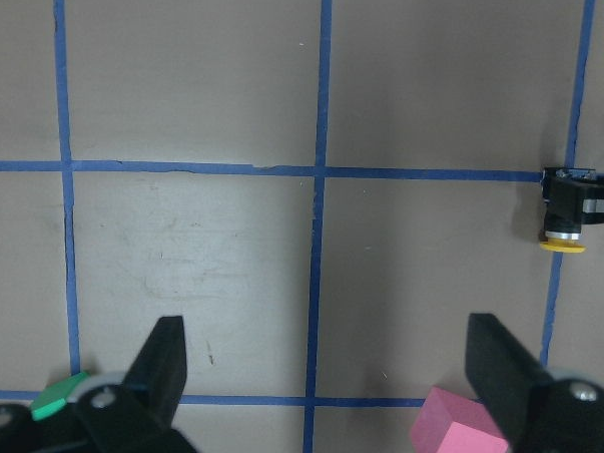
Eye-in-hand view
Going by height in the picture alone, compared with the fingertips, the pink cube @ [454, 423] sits lower.
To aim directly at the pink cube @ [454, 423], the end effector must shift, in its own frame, down.
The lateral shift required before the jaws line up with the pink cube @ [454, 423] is 13 centimetres right.
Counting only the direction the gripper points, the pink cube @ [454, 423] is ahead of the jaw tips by 23 centimetres.
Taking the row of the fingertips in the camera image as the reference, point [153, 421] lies below it.
